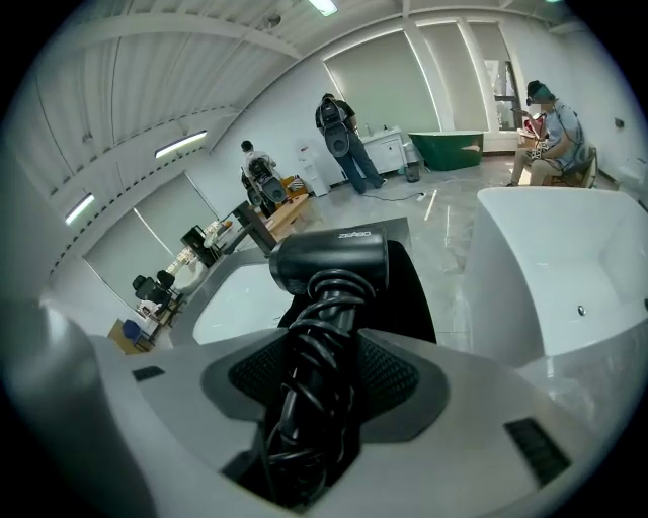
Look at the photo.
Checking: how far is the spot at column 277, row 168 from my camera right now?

Approximately 3426 mm.

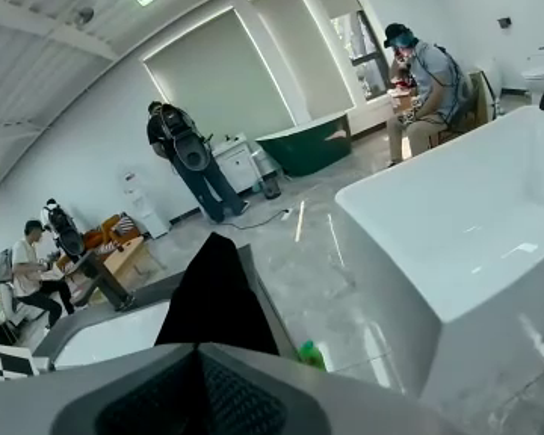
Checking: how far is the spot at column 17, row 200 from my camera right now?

Approximately 2737 mm.

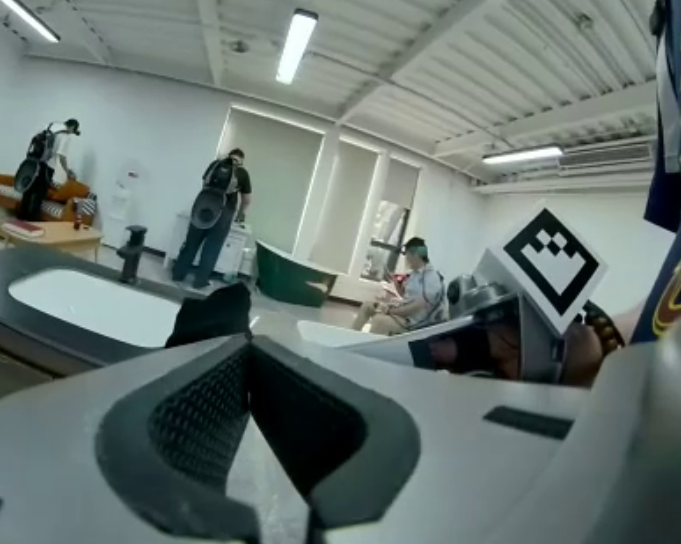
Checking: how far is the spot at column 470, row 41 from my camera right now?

Approximately 1784 mm.

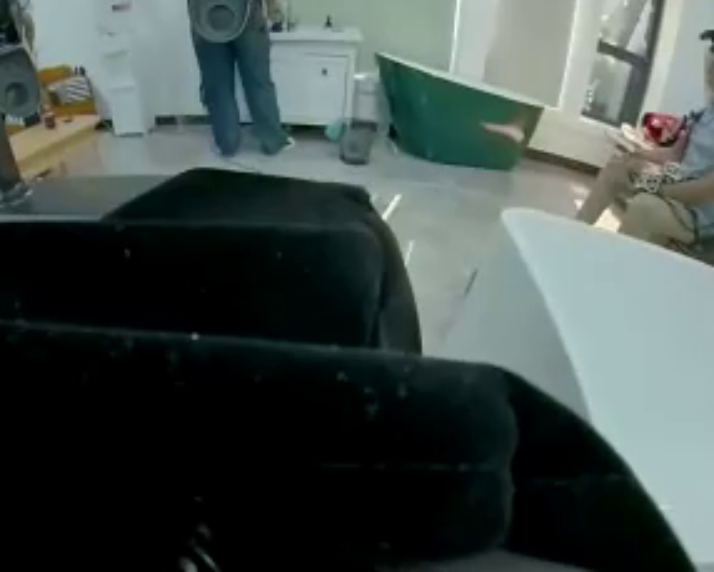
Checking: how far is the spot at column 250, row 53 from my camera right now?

Approximately 2059 mm.

